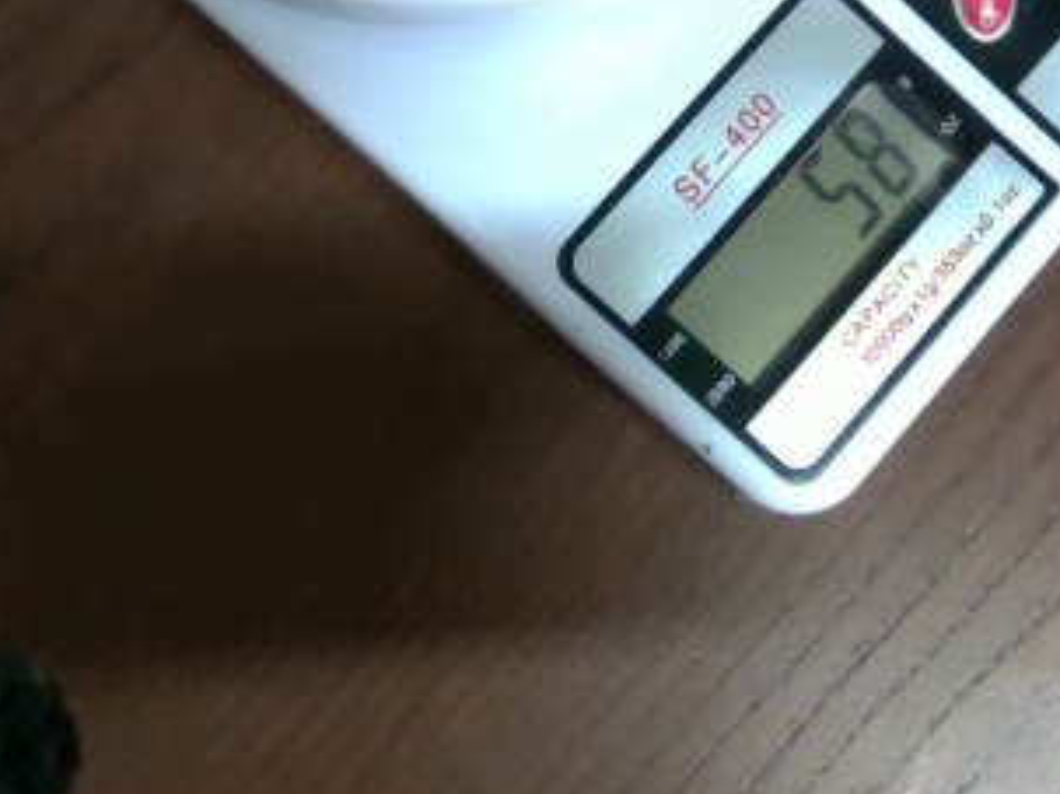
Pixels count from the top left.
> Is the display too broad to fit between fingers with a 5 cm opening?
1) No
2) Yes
1
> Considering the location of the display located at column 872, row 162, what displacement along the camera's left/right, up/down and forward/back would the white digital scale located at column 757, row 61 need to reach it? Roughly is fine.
right 2 cm, down 2 cm, forward 0 cm
